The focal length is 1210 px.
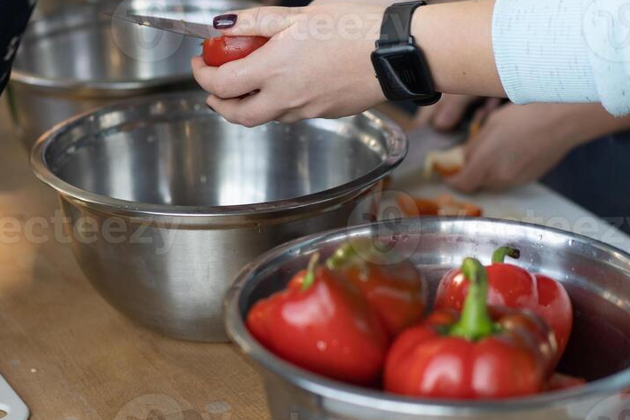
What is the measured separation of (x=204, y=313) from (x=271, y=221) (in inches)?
4.3

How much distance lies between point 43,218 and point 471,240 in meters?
0.60

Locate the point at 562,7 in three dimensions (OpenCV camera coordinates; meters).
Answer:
(0.20, -0.16, 1.00)

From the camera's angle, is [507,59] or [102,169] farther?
[102,169]

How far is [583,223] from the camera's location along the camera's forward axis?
1432 mm

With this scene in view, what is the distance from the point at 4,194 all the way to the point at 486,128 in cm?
60

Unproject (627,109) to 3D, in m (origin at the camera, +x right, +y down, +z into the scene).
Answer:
(0.25, -0.08, 1.00)

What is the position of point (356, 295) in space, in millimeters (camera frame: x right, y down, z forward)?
(28, 59, 843)

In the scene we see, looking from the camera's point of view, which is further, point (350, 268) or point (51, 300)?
point (51, 300)

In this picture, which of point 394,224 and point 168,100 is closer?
point 394,224

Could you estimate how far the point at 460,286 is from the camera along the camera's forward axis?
928 mm

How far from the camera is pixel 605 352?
97cm

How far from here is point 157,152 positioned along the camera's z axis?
1.32m

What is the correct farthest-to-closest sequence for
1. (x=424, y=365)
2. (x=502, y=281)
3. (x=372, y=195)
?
(x=372, y=195) > (x=502, y=281) > (x=424, y=365)

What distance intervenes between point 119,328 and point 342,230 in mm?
292

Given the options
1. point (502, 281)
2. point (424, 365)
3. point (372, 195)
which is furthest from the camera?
point (372, 195)

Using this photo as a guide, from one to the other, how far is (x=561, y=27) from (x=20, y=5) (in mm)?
426

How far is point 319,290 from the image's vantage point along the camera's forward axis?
2.70ft

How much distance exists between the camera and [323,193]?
1082 millimetres

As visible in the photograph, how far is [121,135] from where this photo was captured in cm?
130

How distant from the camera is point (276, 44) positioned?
1079mm

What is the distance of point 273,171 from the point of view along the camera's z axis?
4.40 ft

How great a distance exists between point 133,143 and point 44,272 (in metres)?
0.17
